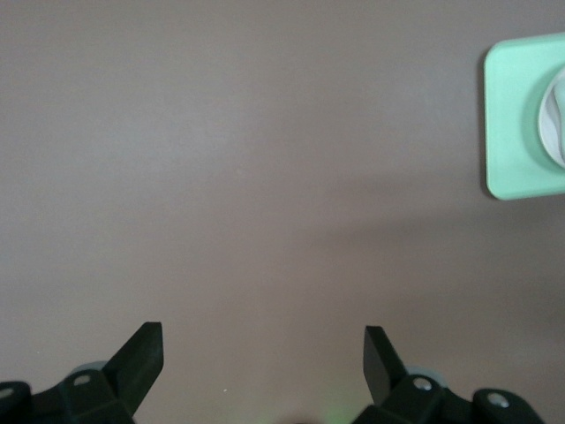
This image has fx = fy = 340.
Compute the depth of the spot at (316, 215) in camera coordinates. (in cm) 62.0 centimeters.
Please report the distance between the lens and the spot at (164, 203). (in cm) 61.2 centimeters.
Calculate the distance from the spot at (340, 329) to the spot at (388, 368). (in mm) 571 millimeters.
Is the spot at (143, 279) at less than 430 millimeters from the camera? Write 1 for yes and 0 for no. 0
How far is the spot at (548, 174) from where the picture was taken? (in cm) 61.4 centimeters.
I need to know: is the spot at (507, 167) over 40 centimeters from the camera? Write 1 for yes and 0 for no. 1
